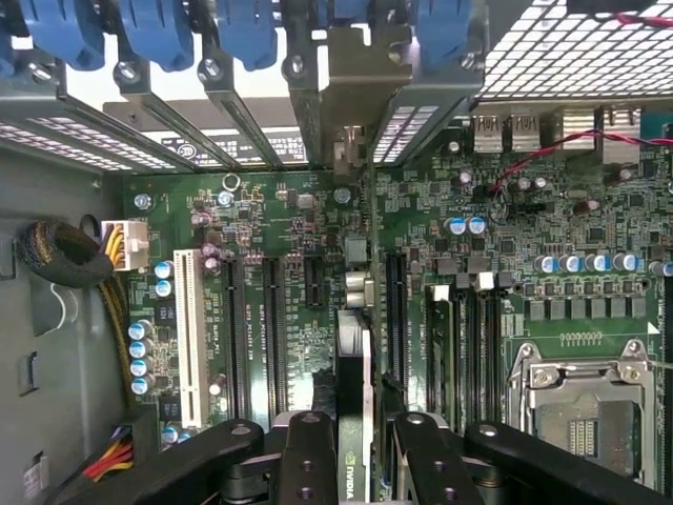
The spot at (609, 98) — depth?

Depth: 16.9 cm.

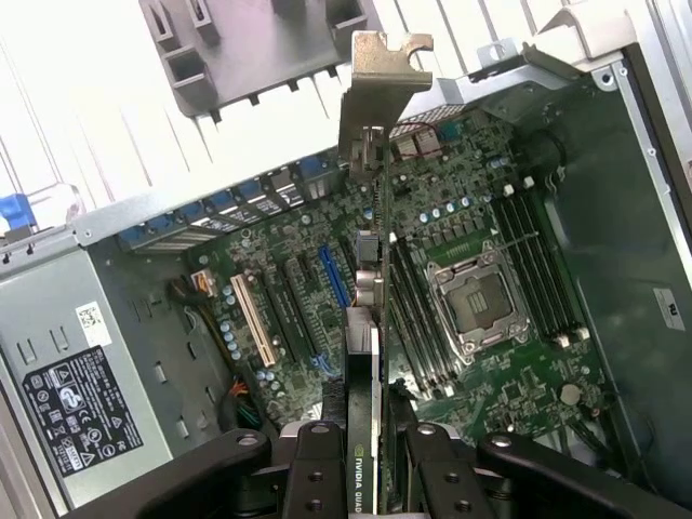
The spot at (567, 351) — depth?

Depth: 40.1 cm.

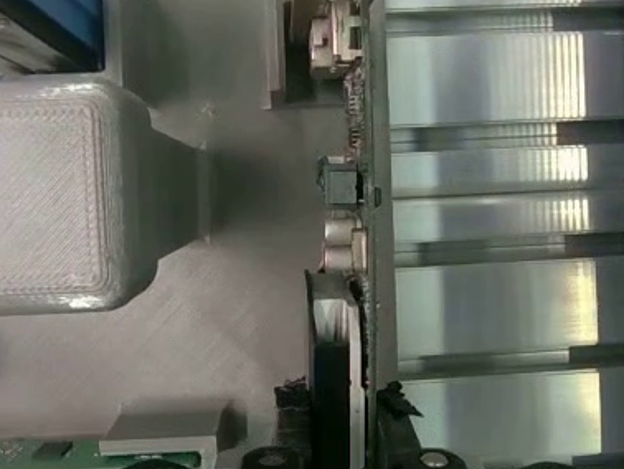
The spot at (446, 192) — depth?

Depth: 22.6 cm.

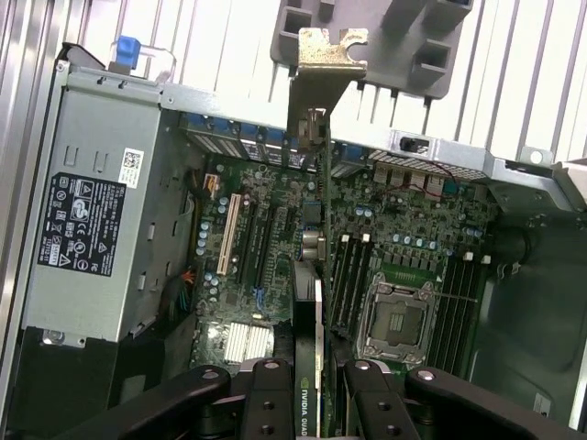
The spot at (207, 255) — depth?

Depth: 38.9 cm.

